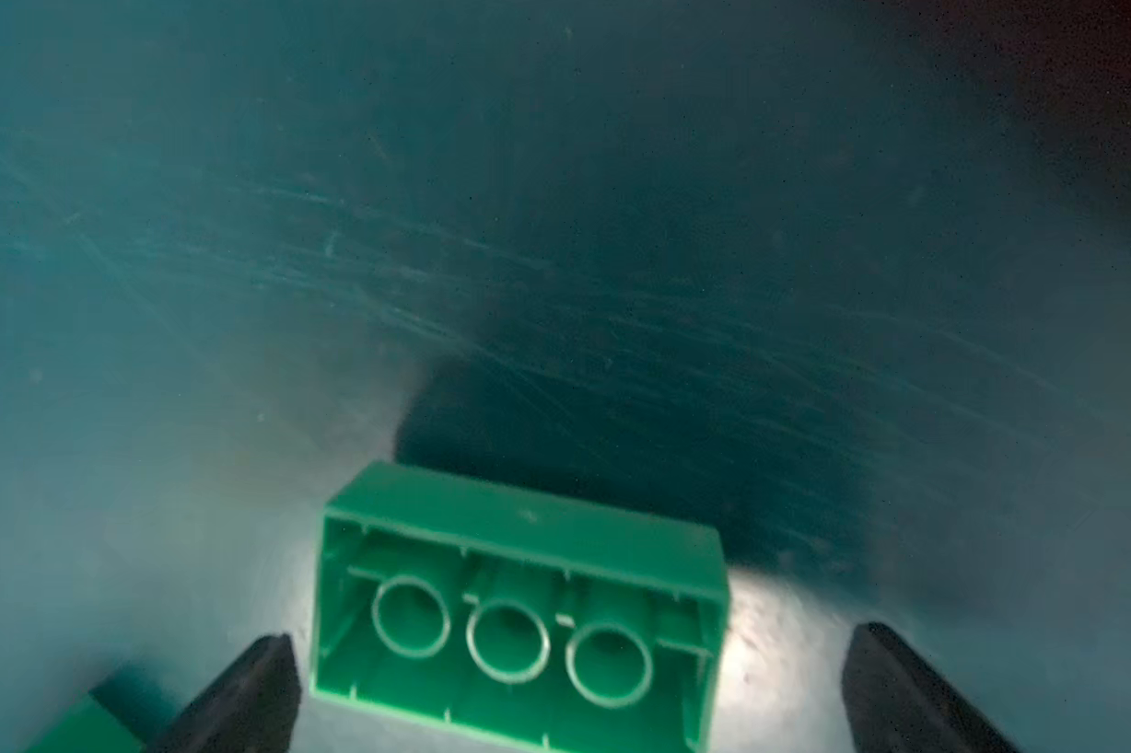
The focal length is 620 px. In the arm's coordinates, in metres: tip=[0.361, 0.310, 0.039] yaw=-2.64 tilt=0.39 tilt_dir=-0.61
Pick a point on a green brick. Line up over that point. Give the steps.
Green brick: pixel (522, 625)
Spot straight below the gripper: (538, 667)
Error right in the picture: about -0.003 m
Error up in the picture: about 0.005 m
Picture right, in the arm's axes = (cos(yaw), sin(yaw)) = (cos(-2.64), sin(-2.64)) = (-0.877, -0.481)
Picture up, in the arm's axes = (-sin(yaw), cos(yaw)) = (0.481, -0.877)
Move = error right * picture right + error up * picture up = -0.003 * (-0.877, -0.481) + 0.005 * (0.481, -0.877) = (0.005, -0.003) m
Goal = tip + move = (0.361, 0.310) + (0.005, -0.003) = (0.366, 0.307) m
Length of the move = sqrt(0.005^2 + (-0.003)^2) = 0.006 m
Lined up already (within 0.02 m)? 0.006 < 0.02, so yes
